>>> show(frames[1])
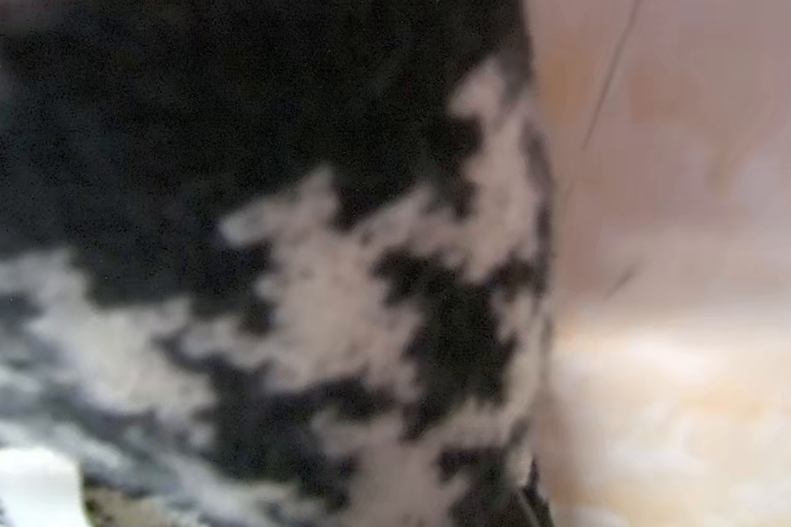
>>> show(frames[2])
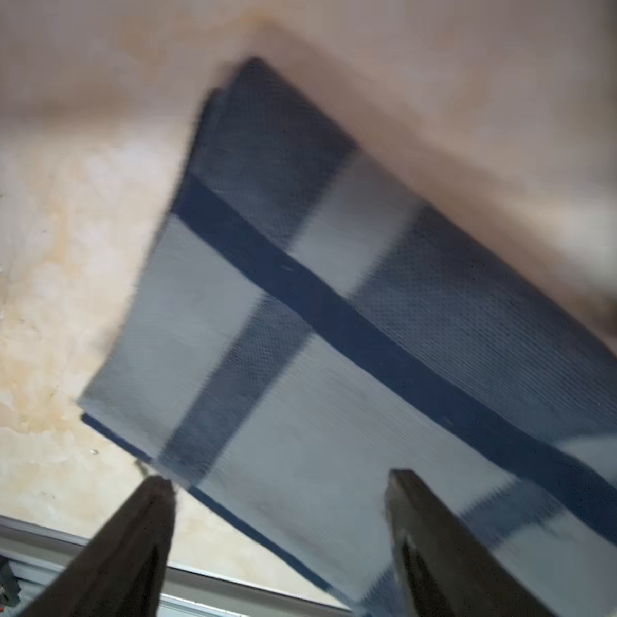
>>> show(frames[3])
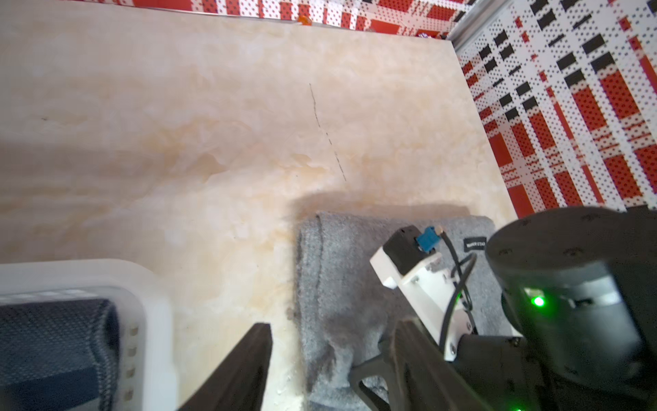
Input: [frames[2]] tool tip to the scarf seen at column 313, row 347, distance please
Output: Estimated at 3.3 inches.
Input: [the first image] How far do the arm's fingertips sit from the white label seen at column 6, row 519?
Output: Something like 2.6 inches.
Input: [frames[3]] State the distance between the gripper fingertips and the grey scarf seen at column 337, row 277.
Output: Looks like 6.5 inches.
